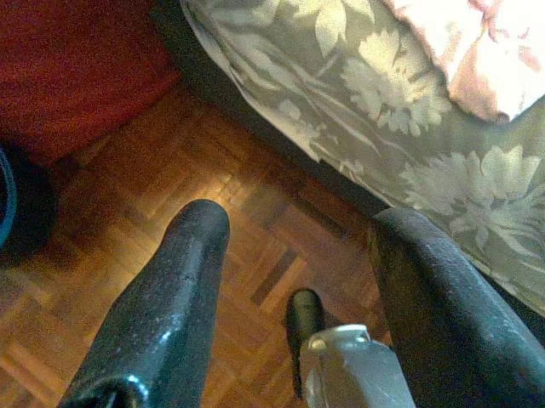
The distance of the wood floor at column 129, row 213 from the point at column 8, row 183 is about 210 mm.
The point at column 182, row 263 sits 67 mm from the camera.
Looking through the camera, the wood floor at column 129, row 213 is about 680 mm away.
